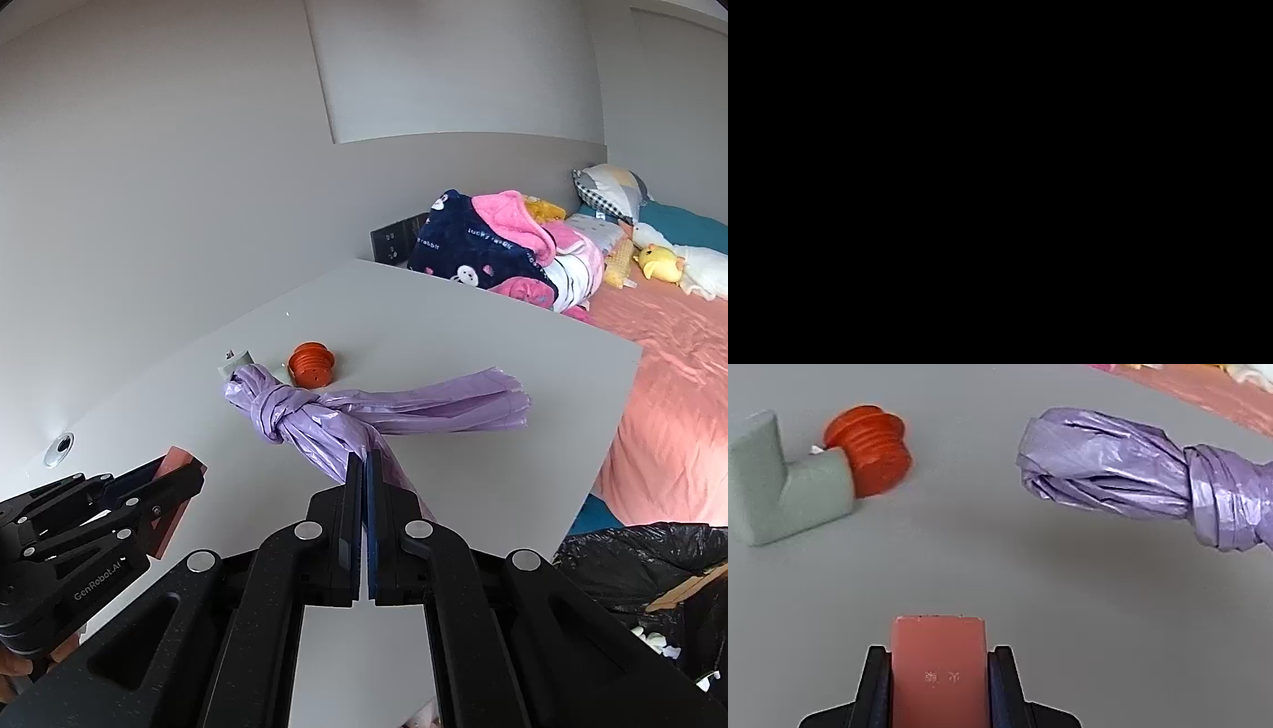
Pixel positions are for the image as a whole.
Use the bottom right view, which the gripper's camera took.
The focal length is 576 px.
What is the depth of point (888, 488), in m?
0.291
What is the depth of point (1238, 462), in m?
0.136
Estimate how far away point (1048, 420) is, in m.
0.143
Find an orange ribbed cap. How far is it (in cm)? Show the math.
Pixel: (872, 446)
Endpoints: (849, 408), (896, 486)
Size in pixels = sqrt((896 - 849)^2 + (486 - 408)^2) = 91 px
Physical size ≈ 4.5 cm
Depth = focal length * physical size / size in pixels = 576 * 4.5 / 91 = 28.5 cm
